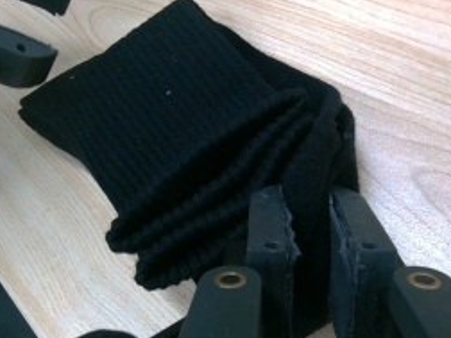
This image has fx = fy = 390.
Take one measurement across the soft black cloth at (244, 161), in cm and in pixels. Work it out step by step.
True size ≈ 8.1 cm
Endpoints: (116, 249), (338, 98)
Size in the image = √((338 - 116)² + (249 - 98)²) = 268 px
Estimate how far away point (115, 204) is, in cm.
14.6
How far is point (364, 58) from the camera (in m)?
0.15
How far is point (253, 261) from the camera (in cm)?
7.4
